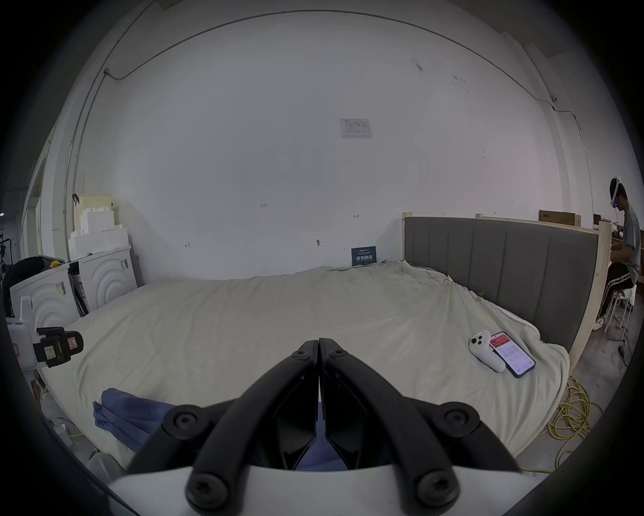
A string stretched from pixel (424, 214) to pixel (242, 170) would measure 52.6 inches.
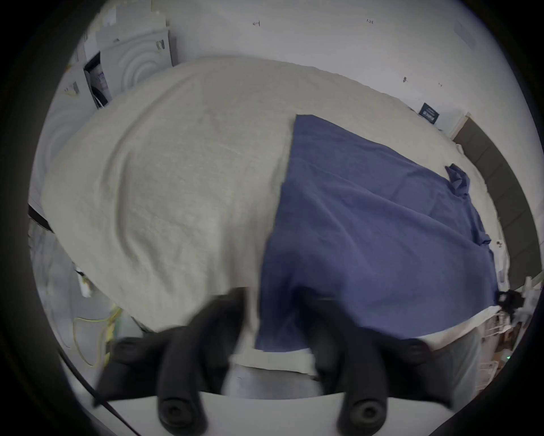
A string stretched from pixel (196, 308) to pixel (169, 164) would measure 6.9 inches.
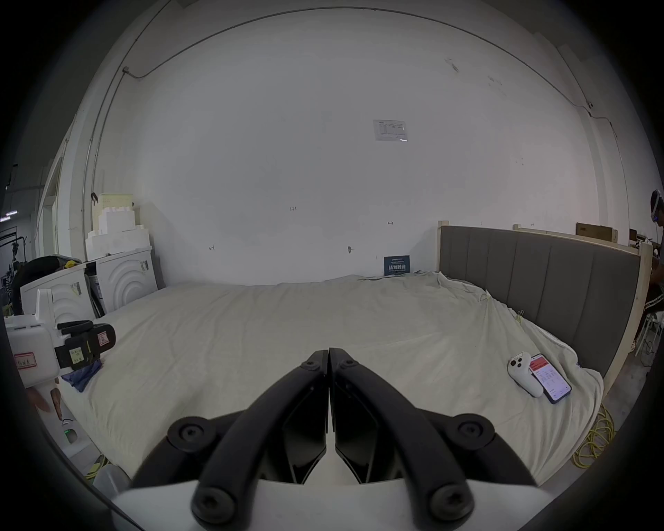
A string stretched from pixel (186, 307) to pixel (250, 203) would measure 29.4 inches.
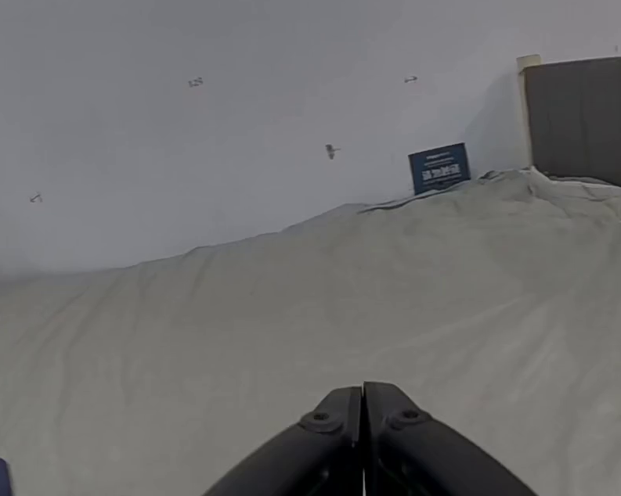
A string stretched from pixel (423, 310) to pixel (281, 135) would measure 30.5 inches.
